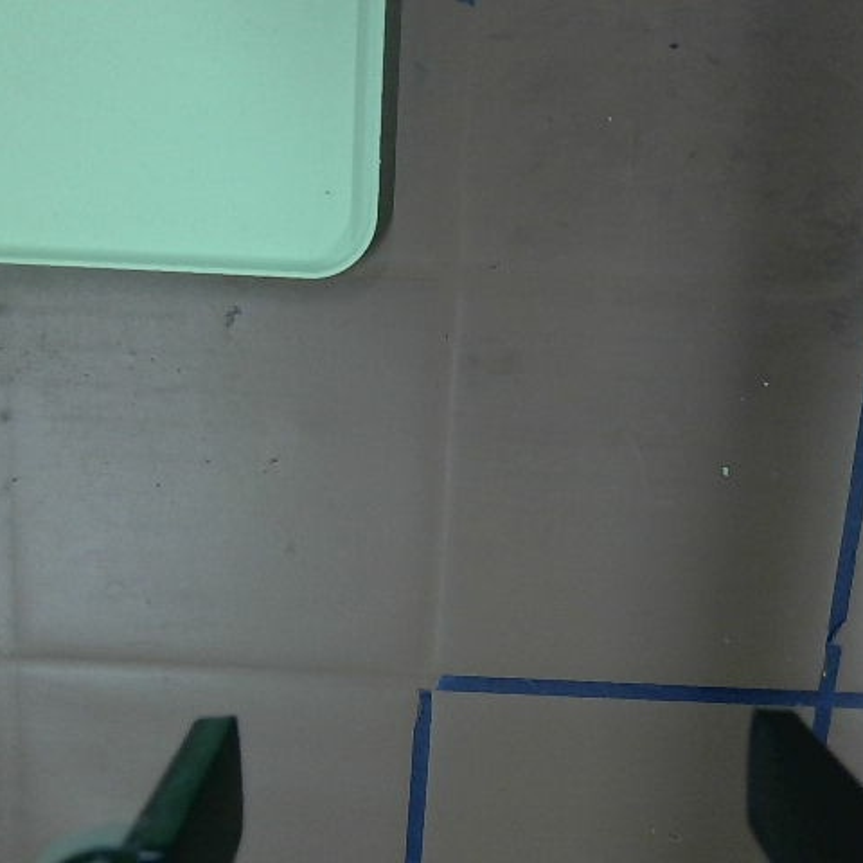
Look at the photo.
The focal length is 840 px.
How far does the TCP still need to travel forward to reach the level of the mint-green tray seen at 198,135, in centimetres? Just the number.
28.9
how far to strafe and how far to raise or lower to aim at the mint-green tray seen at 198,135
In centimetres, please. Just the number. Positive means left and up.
[+13.3, +18.3]
